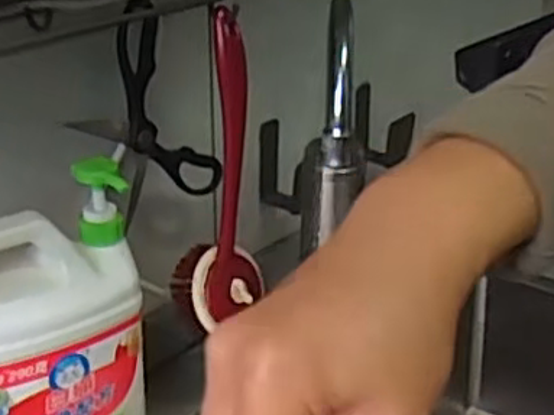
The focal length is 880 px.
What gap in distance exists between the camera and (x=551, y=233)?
0.32 m

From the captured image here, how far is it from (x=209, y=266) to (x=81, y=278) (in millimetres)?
142

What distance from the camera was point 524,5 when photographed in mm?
1357

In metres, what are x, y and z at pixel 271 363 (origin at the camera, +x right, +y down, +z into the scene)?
(-0.002, 0.043, 0.244)

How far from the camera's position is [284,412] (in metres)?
0.24

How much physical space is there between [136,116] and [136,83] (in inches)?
1.13

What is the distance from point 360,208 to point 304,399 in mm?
83

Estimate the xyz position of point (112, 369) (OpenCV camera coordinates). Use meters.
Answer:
(-0.121, 0.118, 0.643)

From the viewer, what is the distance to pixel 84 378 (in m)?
0.63

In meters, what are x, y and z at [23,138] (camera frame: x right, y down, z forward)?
(-0.204, -0.056, 0.700)

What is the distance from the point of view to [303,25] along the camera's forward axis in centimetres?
90.7

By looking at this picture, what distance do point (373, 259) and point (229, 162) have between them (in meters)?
0.46

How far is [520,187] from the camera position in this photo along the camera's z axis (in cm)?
30.8

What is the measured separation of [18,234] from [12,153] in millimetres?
134

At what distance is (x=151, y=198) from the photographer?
821 millimetres

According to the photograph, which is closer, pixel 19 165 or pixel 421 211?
pixel 421 211

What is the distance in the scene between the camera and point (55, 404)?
623mm

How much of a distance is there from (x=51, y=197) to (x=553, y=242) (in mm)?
506

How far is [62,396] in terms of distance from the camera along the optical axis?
62.4 cm
